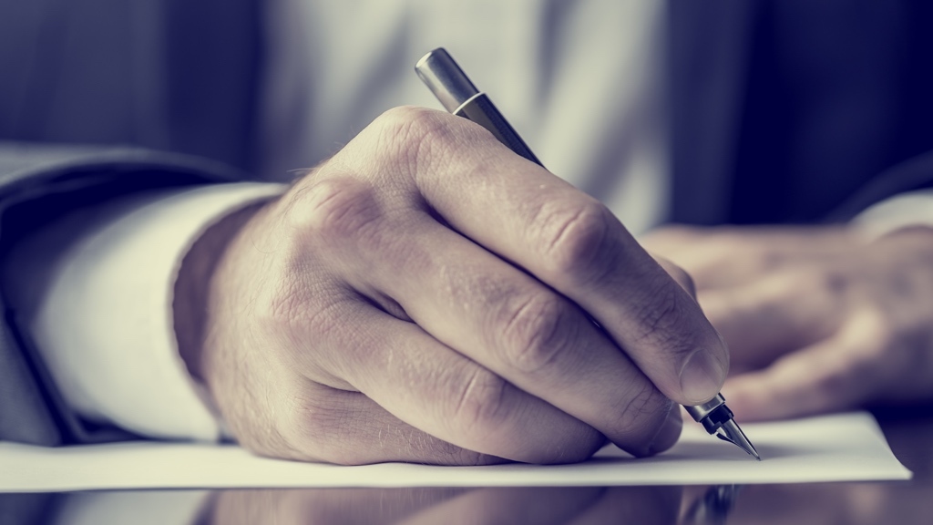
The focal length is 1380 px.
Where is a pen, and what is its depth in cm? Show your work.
Pixel: (504, 132)
Opposite edges: (428, 53), (759, 459)
Span in the image = √((759 − 428)² + (459 − 53)²) = 524 px
True span ≈ 12.7 cm
Depth = focal length × true span / span in the image = 1380 × 12.7 / 524 = 33.4 cm
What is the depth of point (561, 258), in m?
0.293
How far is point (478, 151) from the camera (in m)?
0.309
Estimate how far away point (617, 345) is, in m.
0.310
